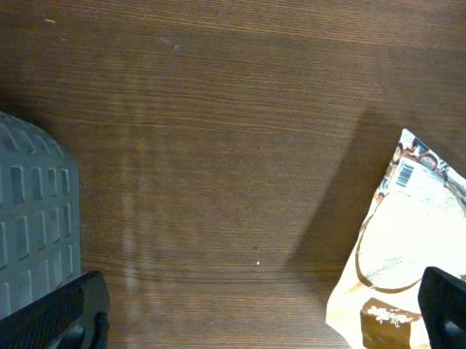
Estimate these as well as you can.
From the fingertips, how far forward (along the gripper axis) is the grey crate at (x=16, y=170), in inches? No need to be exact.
5 in
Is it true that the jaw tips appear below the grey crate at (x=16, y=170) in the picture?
yes
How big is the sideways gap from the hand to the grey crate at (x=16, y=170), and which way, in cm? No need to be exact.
17 cm left
